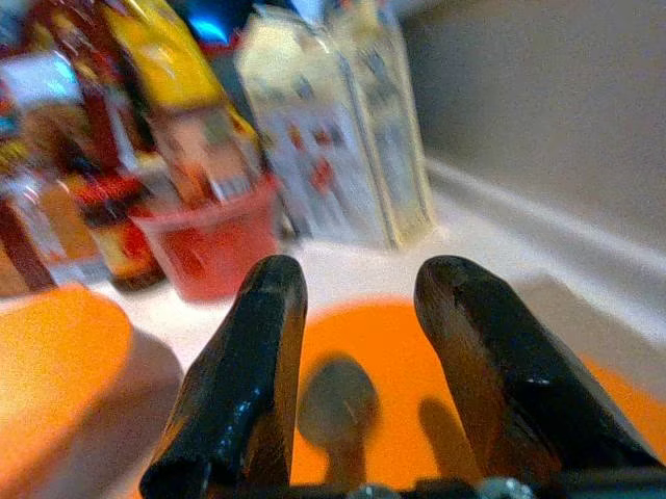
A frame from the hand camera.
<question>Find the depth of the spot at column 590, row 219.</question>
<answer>27.9 cm</answer>
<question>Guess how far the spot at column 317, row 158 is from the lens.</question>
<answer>37.4 cm</answer>
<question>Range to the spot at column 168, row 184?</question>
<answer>41.0 cm</answer>
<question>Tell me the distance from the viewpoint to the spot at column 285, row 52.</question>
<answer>37.8 cm</answer>
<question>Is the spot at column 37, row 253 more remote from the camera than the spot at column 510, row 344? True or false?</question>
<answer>true</answer>
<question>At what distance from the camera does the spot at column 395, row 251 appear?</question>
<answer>38.6 cm</answer>
